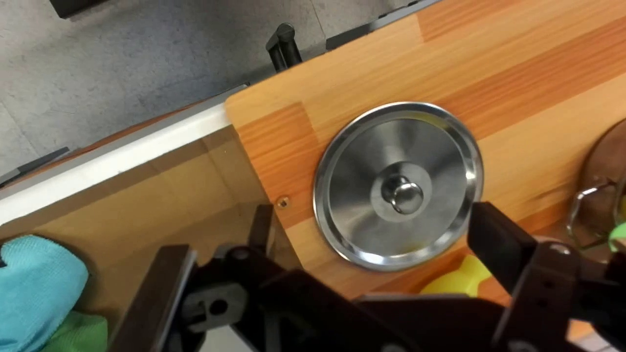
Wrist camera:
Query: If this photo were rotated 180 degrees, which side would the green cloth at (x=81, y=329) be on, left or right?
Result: right
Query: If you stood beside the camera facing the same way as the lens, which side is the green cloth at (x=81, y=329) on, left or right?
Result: left
